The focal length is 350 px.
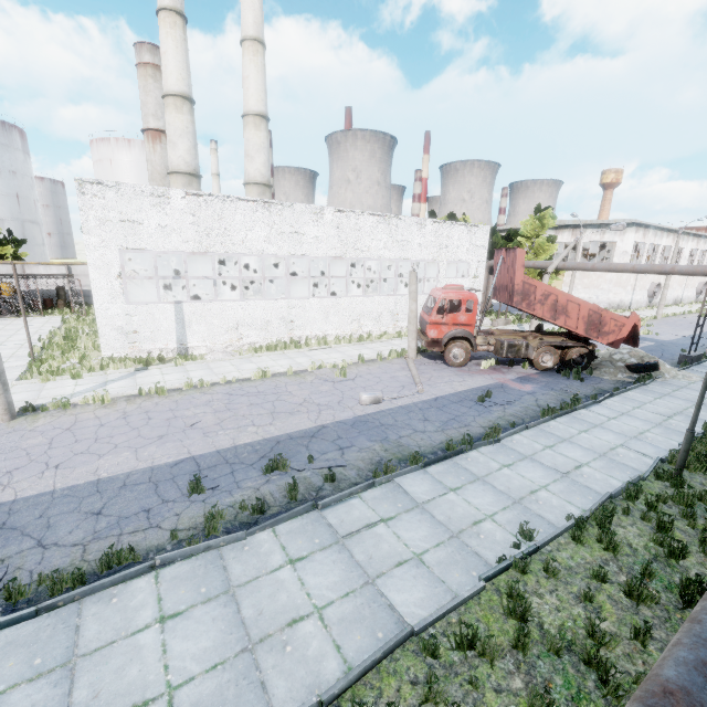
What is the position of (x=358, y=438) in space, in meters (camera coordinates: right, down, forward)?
(0.15, 2.51, 10.51)

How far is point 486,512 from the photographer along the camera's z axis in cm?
757

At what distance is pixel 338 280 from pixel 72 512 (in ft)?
99.5

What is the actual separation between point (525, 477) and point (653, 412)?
8031mm

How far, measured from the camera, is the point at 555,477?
8.88 metres

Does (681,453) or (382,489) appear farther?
(681,453)

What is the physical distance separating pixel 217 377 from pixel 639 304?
168ft

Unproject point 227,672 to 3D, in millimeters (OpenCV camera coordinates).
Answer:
(-1616, 4071, 4516)

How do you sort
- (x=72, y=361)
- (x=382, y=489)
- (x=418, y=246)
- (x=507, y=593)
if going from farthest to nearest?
(x=418, y=246)
(x=72, y=361)
(x=382, y=489)
(x=507, y=593)

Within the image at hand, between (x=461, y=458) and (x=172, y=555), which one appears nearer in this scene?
(x=172, y=555)

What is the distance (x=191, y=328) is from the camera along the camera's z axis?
1819 centimetres

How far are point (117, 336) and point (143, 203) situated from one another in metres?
6.17

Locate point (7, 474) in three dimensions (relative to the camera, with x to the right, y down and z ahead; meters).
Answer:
(-8.11, 2.83, 8.28)

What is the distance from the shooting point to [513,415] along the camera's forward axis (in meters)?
12.4

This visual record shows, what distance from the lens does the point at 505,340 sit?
17156 mm

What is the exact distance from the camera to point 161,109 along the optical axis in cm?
6819

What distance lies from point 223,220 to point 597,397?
61.2ft

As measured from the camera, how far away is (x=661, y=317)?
37.0 metres

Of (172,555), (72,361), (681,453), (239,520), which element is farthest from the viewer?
(72,361)

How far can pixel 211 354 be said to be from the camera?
59.4 feet

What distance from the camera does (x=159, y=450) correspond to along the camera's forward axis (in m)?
9.51

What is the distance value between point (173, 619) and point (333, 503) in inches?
133

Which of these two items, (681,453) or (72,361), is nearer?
(681,453)
